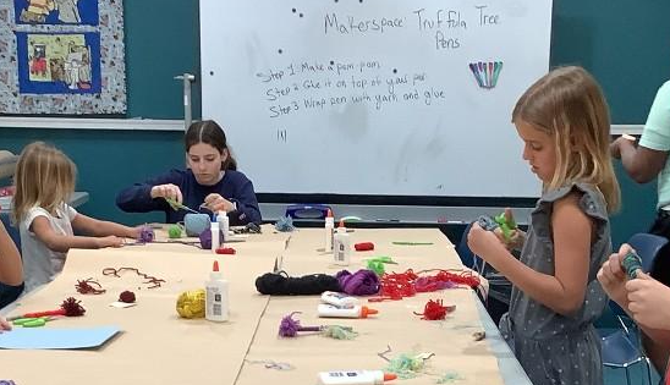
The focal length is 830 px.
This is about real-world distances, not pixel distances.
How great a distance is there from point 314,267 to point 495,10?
7.47 feet

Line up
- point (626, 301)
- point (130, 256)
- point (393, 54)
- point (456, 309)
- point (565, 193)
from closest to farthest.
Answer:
point (626, 301) → point (565, 193) → point (456, 309) → point (130, 256) → point (393, 54)

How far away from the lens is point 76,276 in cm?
247

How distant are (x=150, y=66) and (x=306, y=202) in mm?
1180

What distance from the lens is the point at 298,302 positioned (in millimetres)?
2225

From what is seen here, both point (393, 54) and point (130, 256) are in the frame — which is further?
point (393, 54)

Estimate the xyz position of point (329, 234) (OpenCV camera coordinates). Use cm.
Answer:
(-2, 16, 311)

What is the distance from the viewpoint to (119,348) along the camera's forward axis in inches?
69.4

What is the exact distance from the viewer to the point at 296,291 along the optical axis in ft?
7.53

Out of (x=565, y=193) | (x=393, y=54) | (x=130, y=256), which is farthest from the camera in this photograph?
(x=393, y=54)

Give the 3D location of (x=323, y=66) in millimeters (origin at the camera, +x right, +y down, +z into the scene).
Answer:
(-63, -672, 4488)

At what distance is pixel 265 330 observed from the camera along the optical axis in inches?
75.9

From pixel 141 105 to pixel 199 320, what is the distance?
2962 millimetres

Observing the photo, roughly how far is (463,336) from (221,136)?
2.14 m

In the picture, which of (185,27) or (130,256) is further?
(185,27)

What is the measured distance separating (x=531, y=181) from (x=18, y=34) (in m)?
2.96

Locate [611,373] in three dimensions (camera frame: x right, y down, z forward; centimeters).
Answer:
(141, 92, 422)

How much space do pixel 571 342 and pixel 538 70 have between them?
2.86 meters

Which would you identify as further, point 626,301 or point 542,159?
point 542,159

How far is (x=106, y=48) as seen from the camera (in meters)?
4.67

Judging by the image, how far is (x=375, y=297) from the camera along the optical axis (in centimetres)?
228

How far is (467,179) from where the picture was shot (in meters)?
4.55

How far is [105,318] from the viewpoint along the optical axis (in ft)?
6.66
